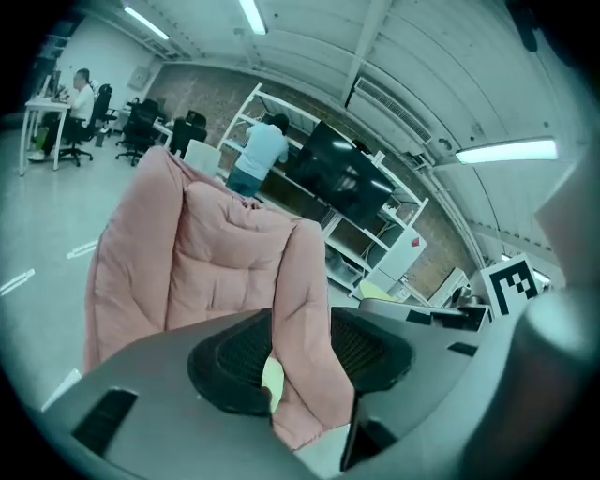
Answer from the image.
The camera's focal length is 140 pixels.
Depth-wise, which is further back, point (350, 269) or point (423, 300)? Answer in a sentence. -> Seen from the camera, of point (350, 269) and point (423, 300) the further one is point (423, 300).
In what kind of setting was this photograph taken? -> The photograph was taken in an indoor workspace resembling an office or a laboratory.
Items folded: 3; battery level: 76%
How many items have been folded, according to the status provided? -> According to the status provided, 3 items have been folded.
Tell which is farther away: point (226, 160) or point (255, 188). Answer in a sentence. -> Ranking point (226, 160) and point (255, 188) by depth, the farther comes out as point (226, 160).
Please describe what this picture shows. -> A wide-angle view past a dark gripper shows a padded pink item in front of it, with two people, office chairs, shelving and a large dark screen in the room beyond.
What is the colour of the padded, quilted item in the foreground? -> Dusty pink
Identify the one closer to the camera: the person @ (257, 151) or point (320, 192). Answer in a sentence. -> Between the person @ (257, 151) and point (320, 192), the one closer to the camera is the person @ (257, 151).
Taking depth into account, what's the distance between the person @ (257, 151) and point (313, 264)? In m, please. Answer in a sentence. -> Taking depth into account, the person @ (257, 151) and point (313, 264) are 1.39 metres apart.
